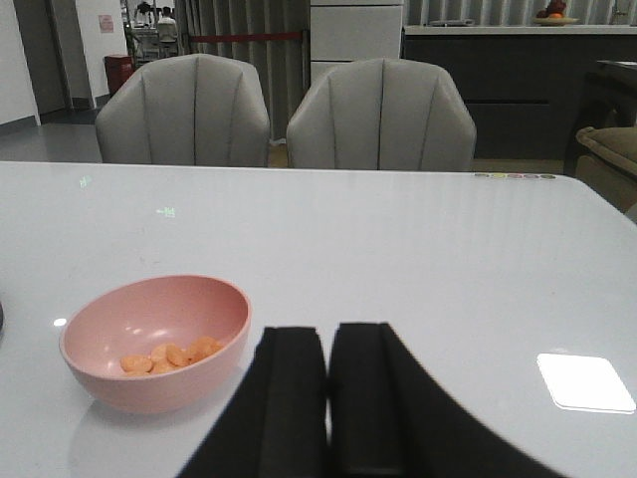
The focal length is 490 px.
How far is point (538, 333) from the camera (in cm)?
45.1
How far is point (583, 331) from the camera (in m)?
0.45
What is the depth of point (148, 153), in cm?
141.8
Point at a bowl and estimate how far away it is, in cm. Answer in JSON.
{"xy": [144, 314], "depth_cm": 40.8}
